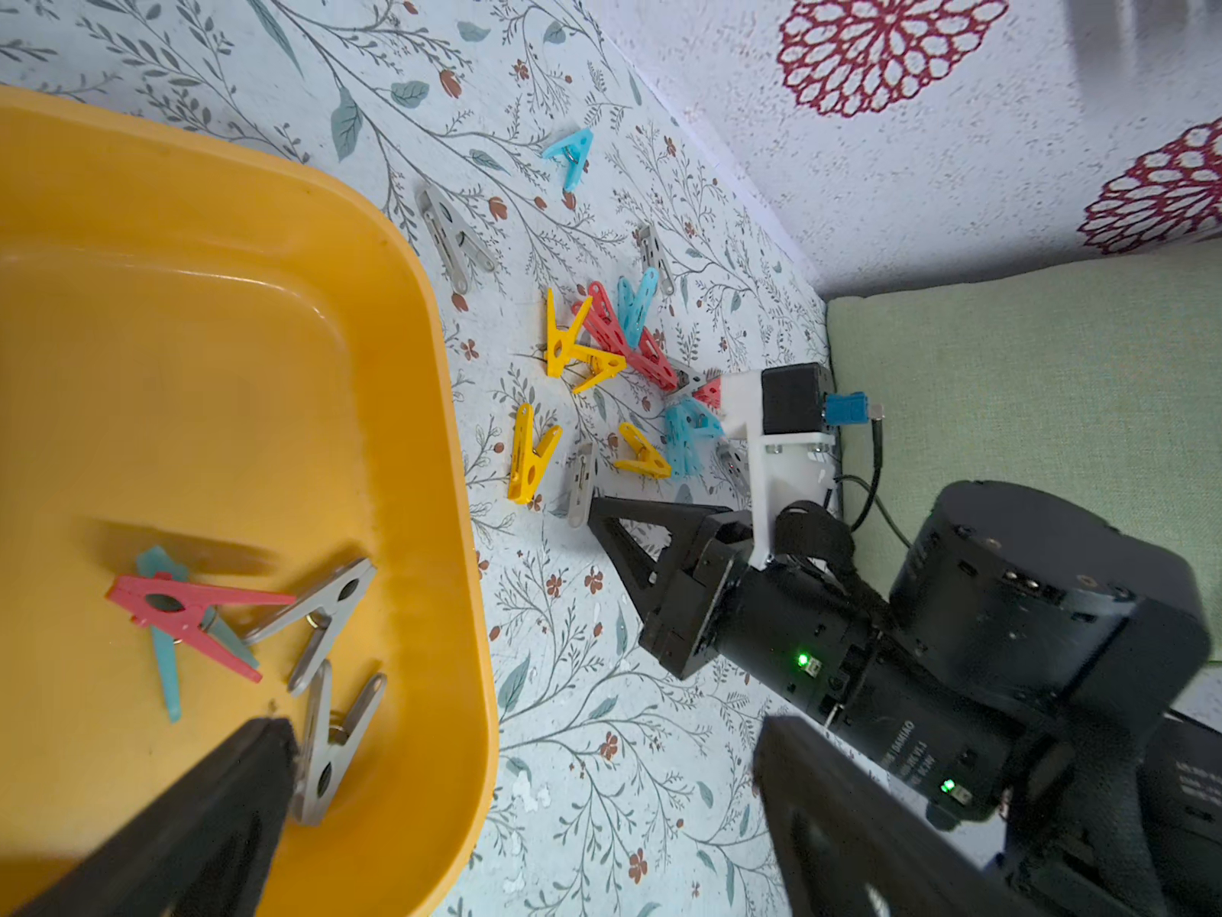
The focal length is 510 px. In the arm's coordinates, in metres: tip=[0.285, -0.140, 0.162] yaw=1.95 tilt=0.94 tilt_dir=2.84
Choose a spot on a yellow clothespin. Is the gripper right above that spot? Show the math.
Yellow clothespin: at (530, 460)
Going straight down, the gripper lands at: (294, 652)
Error right in the picture ≈ 0.122 m
Error up in the picture ≈ 0.090 m
Picture right, in the arm's axes = (cos(yaw), sin(yaw)) = (cos(1.95), sin(1.95)) = (-0.370, 0.929)
Picture up, in the arm's axes = (-sin(yaw), cos(yaw)) = (-0.929, -0.370)
Move = error right × picture right + error up × picture up = 0.122 × (-0.370, 0.929) + 0.090 × (-0.929, -0.370) = (-0.129, 0.080) m
Target = tip + move = (0.285, -0.140) + (-0.129, 0.080) = (0.156, -0.060) m
Distance to move = √((-0.129)² + 0.080²) = 0.152 m
Lined up (within 0.02 m)? 0.152 ≥ 0.02, so no
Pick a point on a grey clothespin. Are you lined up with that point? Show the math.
Grey clothespin: at (454, 237)
Going straight down, the gripper lands at: (294, 652)
Error right in the picture ≈ 0.067 m
Error up in the picture ≈ 0.205 m
Picture right, in the arm's axes = (cos(yaw), sin(yaw)) = (cos(1.95), sin(1.95)) = (-0.370, 0.929)
Picture up, in the arm's axes = (-sin(yaw), cos(yaw)) = (-0.929, -0.370)
Move = error right × picture right + error up × picture up = 0.067 × (-0.370, 0.929) + 0.205 × (-0.929, -0.370) = (-0.215, -0.014) m
Target = tip + move = (0.285, -0.140) + (-0.215, -0.014) = (0.070, -0.154) m
Distance to move = √((-0.215)² + (-0.014)²) = 0.215 m
Lined up (within 0.02 m)? 0.215 ≥ 0.02, so no
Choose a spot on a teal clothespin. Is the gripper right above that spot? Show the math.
Teal clothespin: at (570, 147)
Going straight down, the gripper lands at: (294, 652)
Error right in the picture ≈ 0.166 m
Error up in the picture ≈ 0.319 m
Picture right, in the arm's axes = (cos(yaw), sin(yaw)) = (cos(1.95), sin(1.95)) = (-0.370, 0.929)
Picture up, in the arm's axes = (-sin(yaw), cos(yaw)) = (-0.929, -0.370)
Move = error right × picture right + error up × picture up = 0.166 × (-0.370, 0.929) + 0.319 × (-0.929, -0.370) = (-0.358, 0.036) m
Target = tip + move = (0.285, -0.140) + (-0.358, 0.036) = (-0.073, -0.104) m
Distance to move = √((-0.358)² + 0.036²) = 0.360 m
Lined up (within 0.02 m)? 0.360 ≥ 0.02, so no
